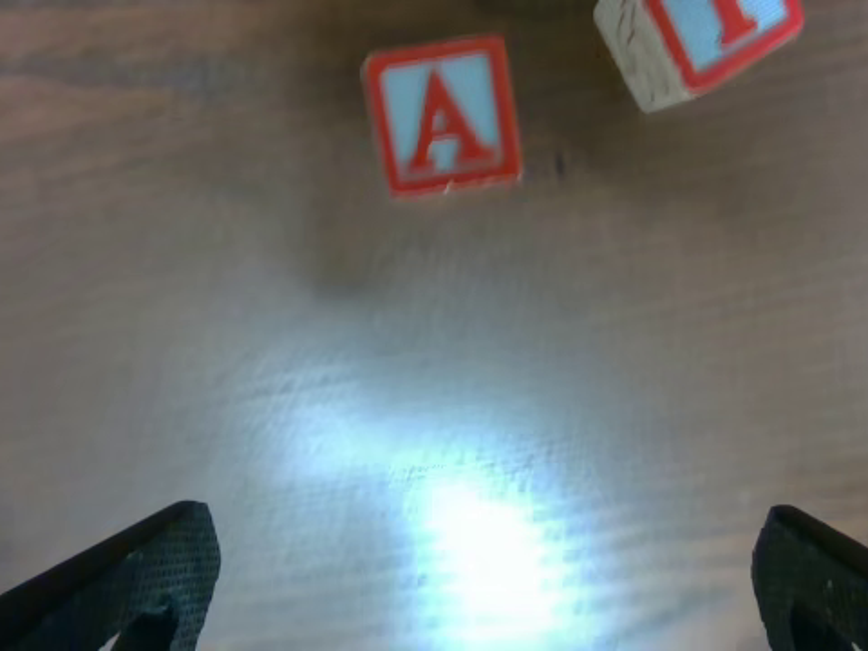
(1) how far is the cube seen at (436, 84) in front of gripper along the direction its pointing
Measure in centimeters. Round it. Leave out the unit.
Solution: 6
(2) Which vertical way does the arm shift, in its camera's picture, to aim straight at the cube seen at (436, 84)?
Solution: up
